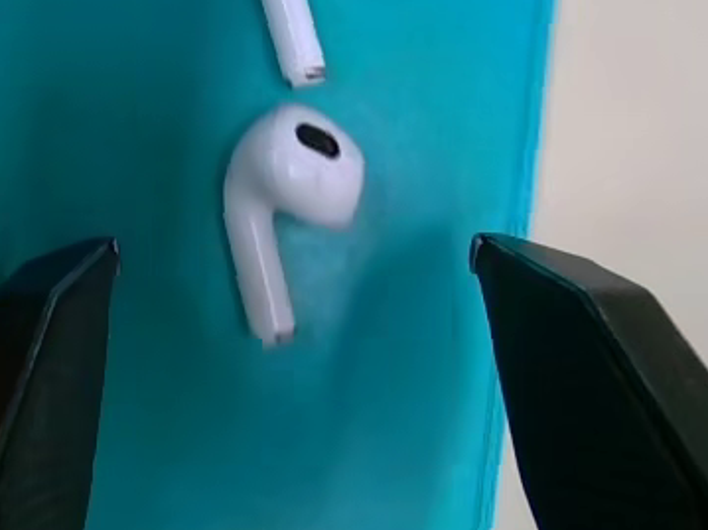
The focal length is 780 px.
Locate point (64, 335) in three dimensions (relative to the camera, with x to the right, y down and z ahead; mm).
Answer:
(-28, 7, 74)

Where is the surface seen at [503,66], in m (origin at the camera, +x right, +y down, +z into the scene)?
(0.023, -0.030, 0.119)

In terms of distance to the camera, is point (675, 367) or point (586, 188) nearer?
point (675, 367)

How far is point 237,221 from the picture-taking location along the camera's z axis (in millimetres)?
106

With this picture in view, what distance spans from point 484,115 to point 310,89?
2.7 cm

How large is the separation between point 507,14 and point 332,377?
0.060m

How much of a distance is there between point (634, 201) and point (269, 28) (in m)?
0.062

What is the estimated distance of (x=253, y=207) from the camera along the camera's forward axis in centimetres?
10.5

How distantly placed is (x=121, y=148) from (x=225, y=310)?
2.7 centimetres

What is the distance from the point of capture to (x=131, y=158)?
0.105m

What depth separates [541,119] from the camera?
0.122m

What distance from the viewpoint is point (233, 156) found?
10.6 centimetres

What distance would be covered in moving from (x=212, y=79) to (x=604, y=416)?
0.067 m

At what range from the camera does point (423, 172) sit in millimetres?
117

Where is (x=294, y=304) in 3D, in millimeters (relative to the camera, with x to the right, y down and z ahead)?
(-9, 6, 112)

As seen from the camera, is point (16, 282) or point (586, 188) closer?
point (16, 282)

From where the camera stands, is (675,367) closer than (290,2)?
Yes

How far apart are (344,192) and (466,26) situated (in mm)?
35

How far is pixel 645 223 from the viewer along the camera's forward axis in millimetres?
127

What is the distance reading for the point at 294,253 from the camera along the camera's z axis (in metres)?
0.112

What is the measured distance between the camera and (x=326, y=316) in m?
0.114
